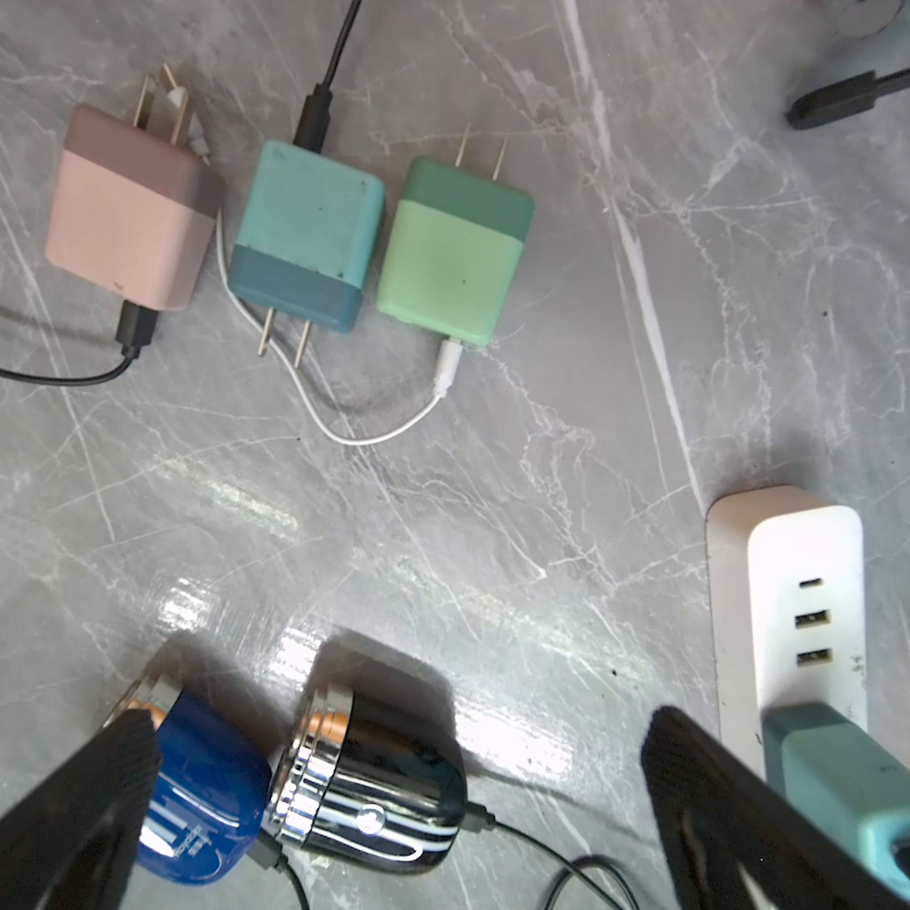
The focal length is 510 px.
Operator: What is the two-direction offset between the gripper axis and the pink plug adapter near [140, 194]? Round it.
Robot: Left by 0.08 metres, up by 0.08 metres
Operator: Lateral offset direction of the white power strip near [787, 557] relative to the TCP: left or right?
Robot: Right
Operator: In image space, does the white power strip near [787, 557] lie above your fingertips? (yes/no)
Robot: Yes
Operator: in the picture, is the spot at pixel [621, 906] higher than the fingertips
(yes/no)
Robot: No
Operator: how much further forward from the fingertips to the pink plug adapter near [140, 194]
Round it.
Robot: About 0.11 metres
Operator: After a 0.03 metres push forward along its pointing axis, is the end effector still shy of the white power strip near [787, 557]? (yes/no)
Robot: Yes
